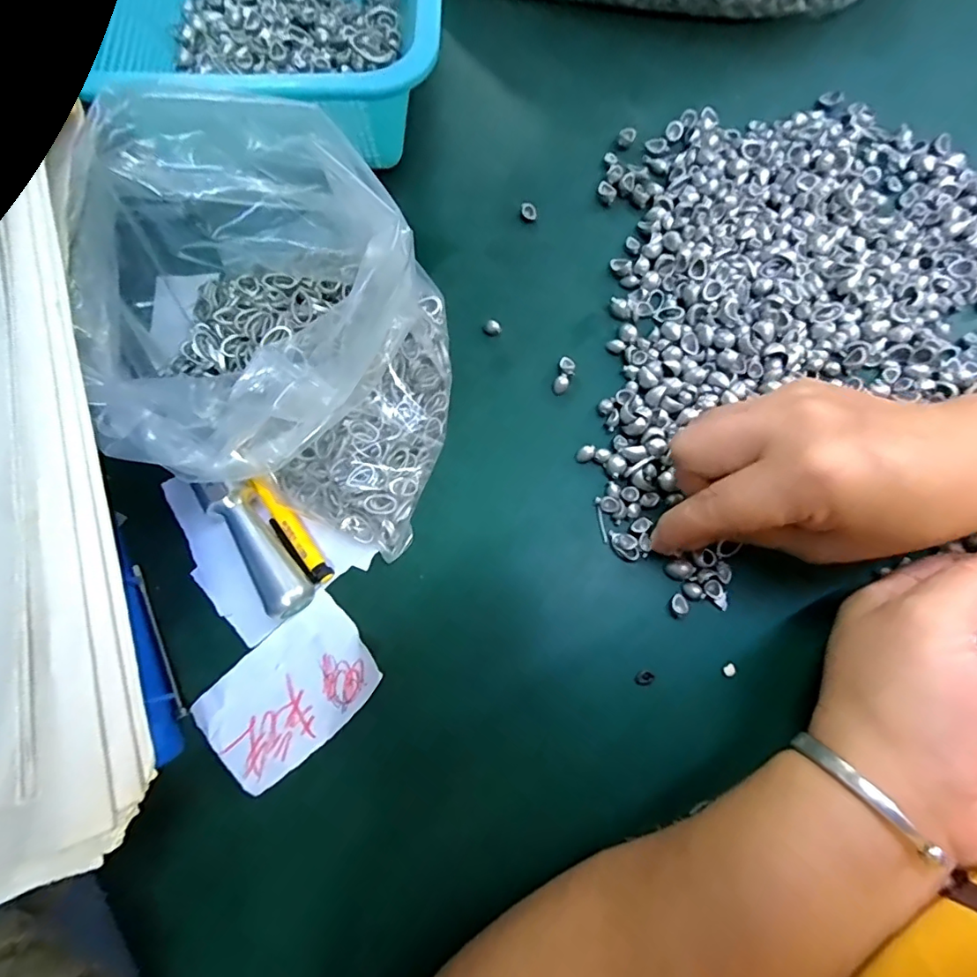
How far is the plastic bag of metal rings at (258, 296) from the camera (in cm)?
23.8
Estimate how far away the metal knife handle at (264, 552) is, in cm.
24.2
